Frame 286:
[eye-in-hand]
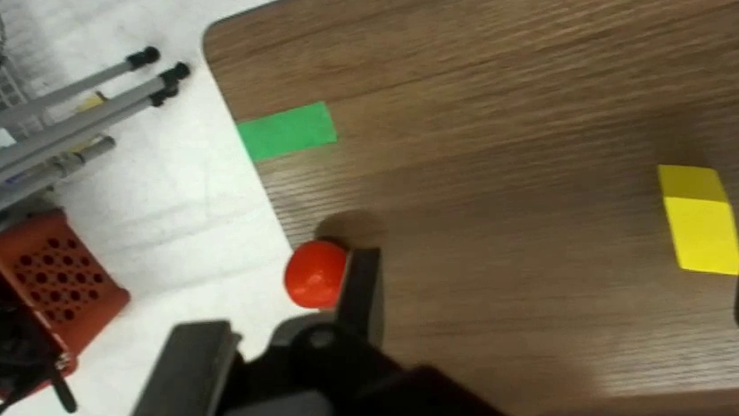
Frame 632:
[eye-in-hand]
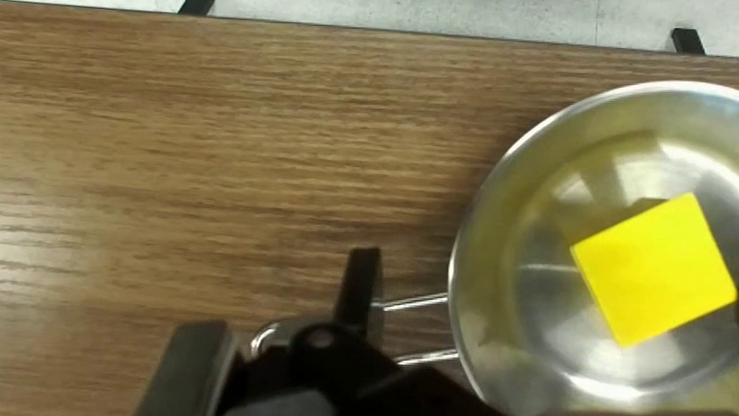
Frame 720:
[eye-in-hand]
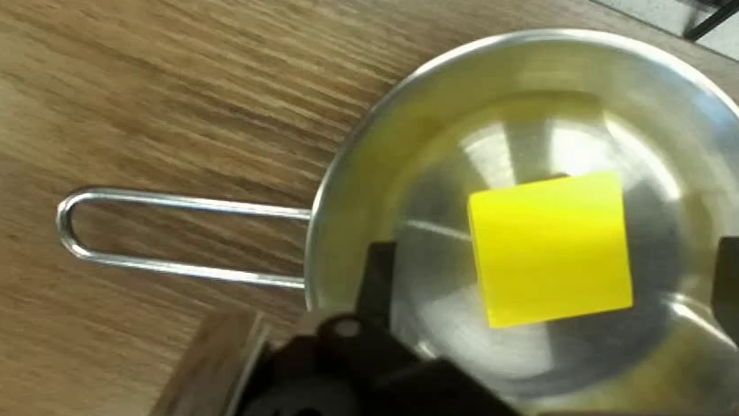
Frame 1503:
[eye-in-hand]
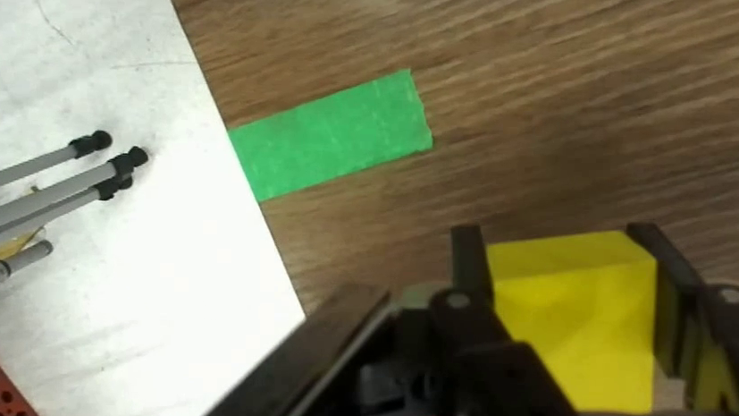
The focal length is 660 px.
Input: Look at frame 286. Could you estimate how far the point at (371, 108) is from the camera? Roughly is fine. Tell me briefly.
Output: Somewhere near 36 cm.
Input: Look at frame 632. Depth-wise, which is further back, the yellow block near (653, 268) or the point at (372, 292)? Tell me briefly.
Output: It would be the yellow block near (653, 268).
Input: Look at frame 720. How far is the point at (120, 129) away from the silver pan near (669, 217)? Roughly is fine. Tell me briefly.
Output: Around 17 cm.
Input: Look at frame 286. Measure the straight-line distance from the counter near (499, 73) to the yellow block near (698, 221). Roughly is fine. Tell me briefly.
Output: About 12 cm, straight-line.
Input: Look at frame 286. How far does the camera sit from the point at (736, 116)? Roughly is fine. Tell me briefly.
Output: That's 30 cm.
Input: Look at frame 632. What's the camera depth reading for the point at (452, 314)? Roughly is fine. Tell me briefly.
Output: Looks like 22 cm.
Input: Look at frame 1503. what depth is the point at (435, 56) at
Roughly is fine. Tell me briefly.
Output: The point at (435, 56) sits about 18 cm away.
